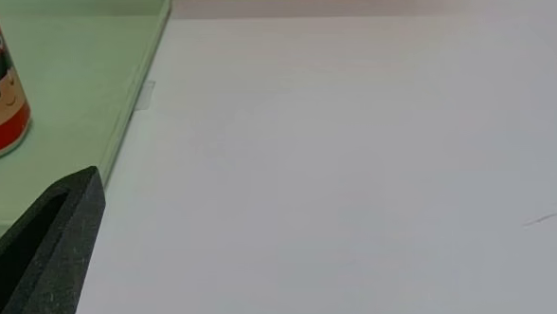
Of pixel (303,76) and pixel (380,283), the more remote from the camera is pixel (303,76).
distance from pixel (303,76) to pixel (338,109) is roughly 4.0 cm
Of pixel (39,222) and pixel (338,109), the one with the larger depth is pixel (338,109).
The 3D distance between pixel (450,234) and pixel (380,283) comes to 4.2 cm.
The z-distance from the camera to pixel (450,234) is 26.0 cm.
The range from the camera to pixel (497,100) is 34.4 cm.
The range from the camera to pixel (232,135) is 32.3 cm.
